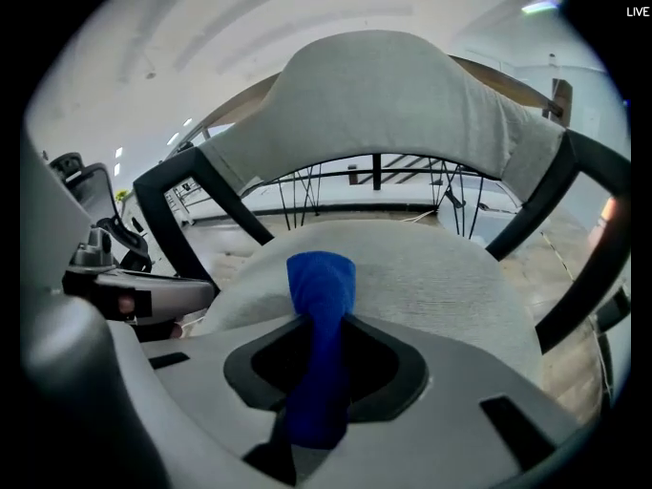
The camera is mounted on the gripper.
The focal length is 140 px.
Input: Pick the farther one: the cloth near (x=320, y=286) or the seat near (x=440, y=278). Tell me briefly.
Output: I'd go with the seat.
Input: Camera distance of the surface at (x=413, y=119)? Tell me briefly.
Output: It's about 17.8 cm away.
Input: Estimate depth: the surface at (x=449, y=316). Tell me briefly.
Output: Approximately 10.3 cm.
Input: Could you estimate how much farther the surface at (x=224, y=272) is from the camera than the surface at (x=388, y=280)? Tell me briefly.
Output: Looks like 70.6 cm.
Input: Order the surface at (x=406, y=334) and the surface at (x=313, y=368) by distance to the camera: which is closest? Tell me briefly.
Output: The surface at (x=406, y=334) is closer to the camera.
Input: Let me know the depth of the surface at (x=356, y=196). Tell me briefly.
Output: About 101.5 cm from the camera.
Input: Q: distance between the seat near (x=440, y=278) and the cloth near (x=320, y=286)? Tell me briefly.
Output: 13.5 cm
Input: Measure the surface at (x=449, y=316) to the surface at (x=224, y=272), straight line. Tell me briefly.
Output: Estimated: 111.0 cm.
